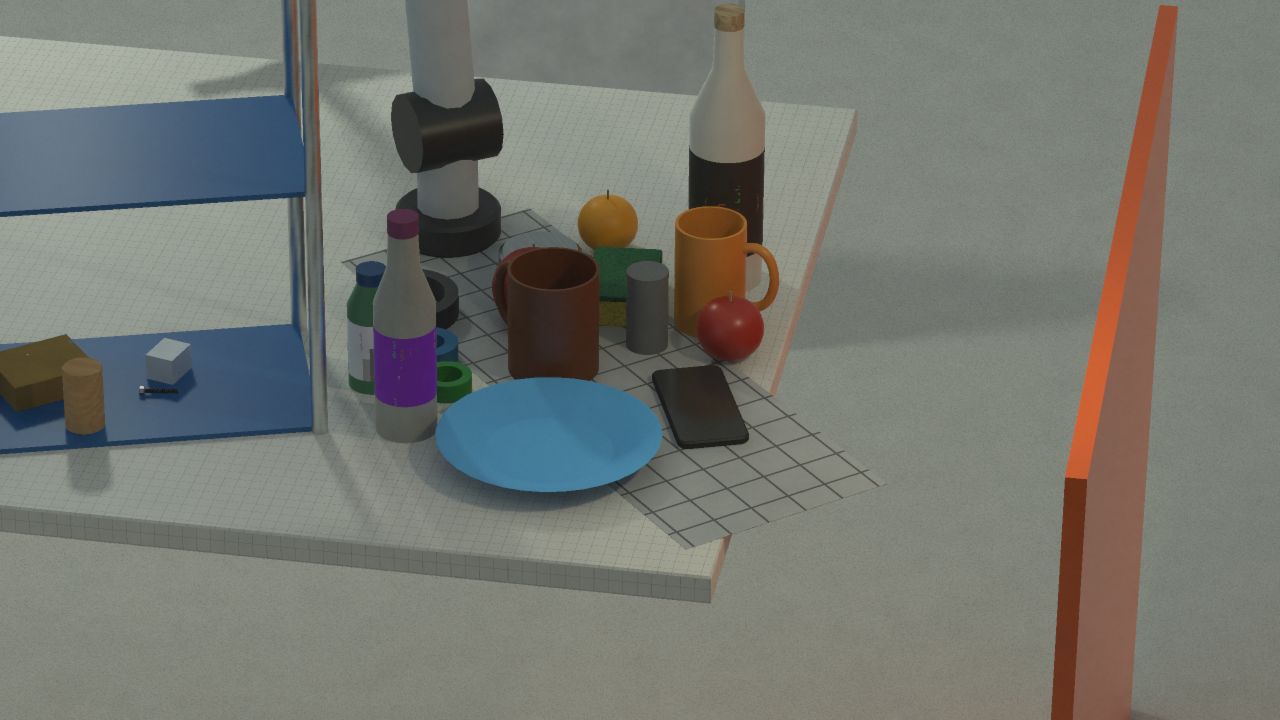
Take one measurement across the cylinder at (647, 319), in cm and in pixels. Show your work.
True size ≈ 9.3 cm
Opposite edges: (647, 261), (647, 354)
Size in the image = 354 - 261 = 93 px
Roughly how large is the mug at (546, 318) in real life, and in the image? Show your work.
True size ≈ 13.2 cm
Opposite edges: (546, 247), (546, 376)
Size in the image = 376 - 247 = 129 px
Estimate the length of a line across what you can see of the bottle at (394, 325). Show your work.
True size ≈ 5.9 cm
Opposite edges: (373, 326), (435, 325)
Size in the image = sqrt((435 - 373)^2 + (326 - 325)^2) = 62 px
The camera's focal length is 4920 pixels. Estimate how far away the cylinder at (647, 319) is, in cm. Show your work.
Depth = focal length * true size / size in the image = 4920 * 9.3 / 93 = 492.0 cm
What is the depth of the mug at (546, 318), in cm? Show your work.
Depth = focal length * true size / size in the image = 4920 * 13.2 / 129 = 503.4 cm
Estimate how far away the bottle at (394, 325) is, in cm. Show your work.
Depth = focal length * true size / size in the image = 4920 * 5.9 / 62 = 468.2 cm
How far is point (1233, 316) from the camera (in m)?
6.504
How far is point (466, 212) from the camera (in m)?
5.056
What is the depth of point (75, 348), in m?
4.816
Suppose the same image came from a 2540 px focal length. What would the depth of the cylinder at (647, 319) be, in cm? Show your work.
Depth = focal length * true size / size in the image = 2540 * 9.3 / 93 = 254.0 cm
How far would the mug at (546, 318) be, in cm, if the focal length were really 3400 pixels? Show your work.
Depth = focal length * true size / size in the image = 3400 * 13.2 / 129 = 347.9 cm
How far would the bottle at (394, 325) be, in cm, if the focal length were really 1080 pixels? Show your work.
Depth = focal length * true size / size in the image = 1080 * 5.9 / 62 = 102.8 cm
